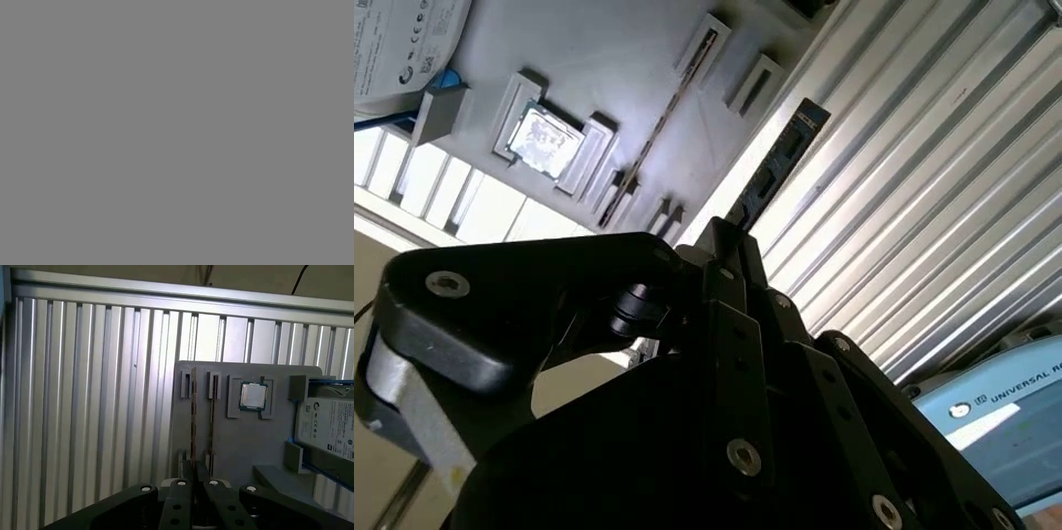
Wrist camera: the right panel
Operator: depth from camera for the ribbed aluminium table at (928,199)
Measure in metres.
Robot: 0.306 m.
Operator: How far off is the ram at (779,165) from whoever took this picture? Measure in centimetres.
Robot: 14.8 cm.
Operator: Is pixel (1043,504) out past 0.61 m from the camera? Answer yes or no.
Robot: No.
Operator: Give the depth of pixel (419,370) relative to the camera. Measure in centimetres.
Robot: 6.8 cm.
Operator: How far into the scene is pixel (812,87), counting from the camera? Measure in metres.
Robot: 0.269 m.
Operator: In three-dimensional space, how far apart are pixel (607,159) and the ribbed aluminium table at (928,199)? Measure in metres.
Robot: 0.222 m.
